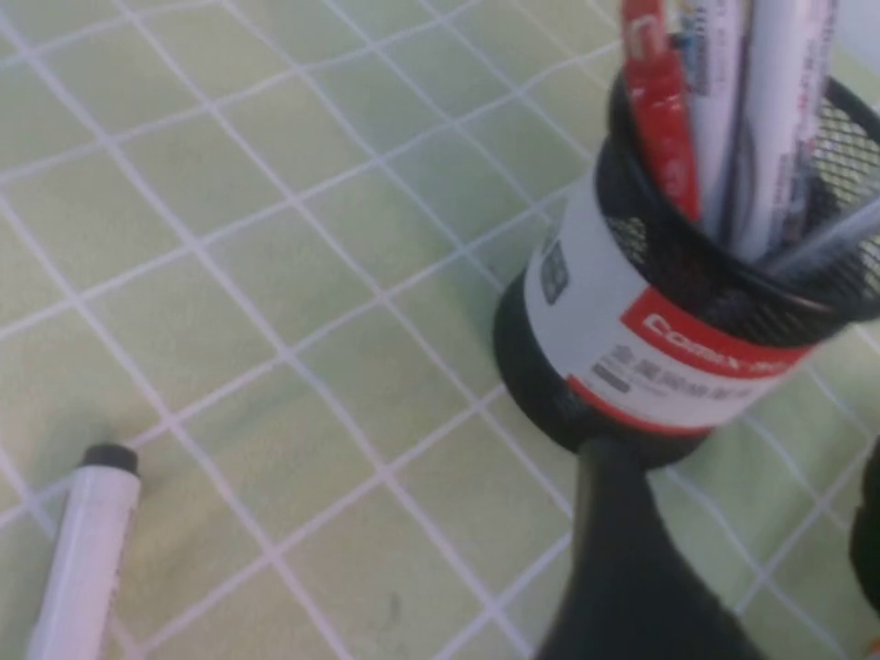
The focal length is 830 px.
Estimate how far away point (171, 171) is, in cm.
27.7
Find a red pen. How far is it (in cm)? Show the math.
Position in the image: (659, 112)
Edges: (633, 114), (686, 106)
Size in pixels = sqrt((686 - 633)^2 + (114 - 106)^2) = 54 px
Actual size: about 1.2 cm
Distance = focal length * actual size / size in pixels = 830 * 1.2 / 54 = 18.4 cm
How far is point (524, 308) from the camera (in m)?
0.265
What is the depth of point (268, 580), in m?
0.221
